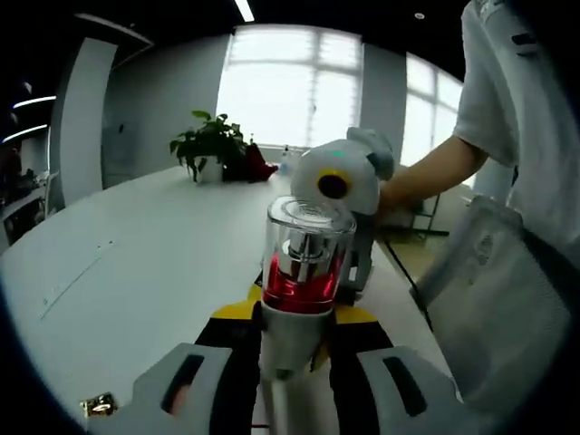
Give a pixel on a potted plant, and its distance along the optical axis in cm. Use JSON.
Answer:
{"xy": [210, 145], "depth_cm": 72.5}

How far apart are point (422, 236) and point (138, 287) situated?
3.09 metres

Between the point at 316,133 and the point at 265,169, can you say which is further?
the point at 316,133

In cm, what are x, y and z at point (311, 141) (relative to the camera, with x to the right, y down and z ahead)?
(21.5, -93.1, 223.6)

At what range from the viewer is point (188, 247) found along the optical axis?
1.069 ft

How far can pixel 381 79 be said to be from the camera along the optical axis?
6.065ft

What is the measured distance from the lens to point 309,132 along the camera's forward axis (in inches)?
86.34

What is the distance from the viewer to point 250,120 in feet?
6.95

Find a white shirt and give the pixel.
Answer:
(517,82)

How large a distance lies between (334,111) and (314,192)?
7.838 ft

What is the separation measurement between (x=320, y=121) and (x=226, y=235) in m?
2.18

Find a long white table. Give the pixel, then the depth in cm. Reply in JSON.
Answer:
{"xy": [136, 254], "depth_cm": 26.9}

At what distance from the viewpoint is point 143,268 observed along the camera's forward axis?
0.24m

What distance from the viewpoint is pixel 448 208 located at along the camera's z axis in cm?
227.2

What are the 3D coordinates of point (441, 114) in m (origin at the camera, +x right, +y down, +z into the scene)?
(2.253, -1.564, 1.948)

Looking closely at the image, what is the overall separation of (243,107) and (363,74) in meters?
1.61

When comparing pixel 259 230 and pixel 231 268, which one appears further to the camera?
pixel 259 230

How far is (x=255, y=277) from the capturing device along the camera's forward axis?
0.28m

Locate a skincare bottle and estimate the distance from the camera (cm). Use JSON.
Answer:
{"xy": [304, 263], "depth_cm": 8.0}

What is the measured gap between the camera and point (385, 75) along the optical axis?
1822mm

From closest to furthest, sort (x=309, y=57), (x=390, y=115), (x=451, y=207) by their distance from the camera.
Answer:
(x=309, y=57) < (x=390, y=115) < (x=451, y=207)
